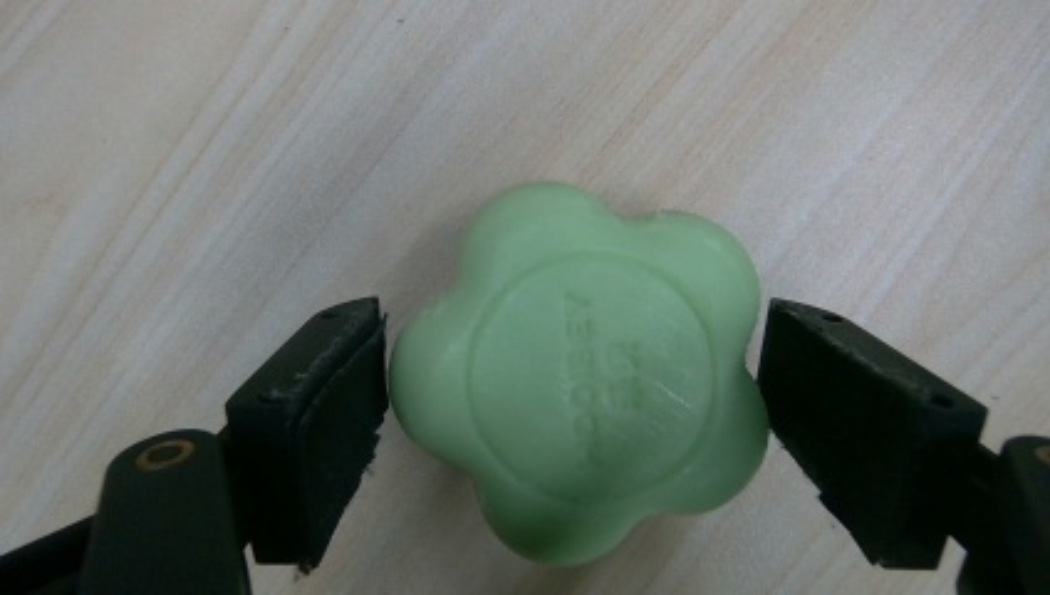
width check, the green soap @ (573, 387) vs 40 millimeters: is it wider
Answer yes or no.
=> Yes.
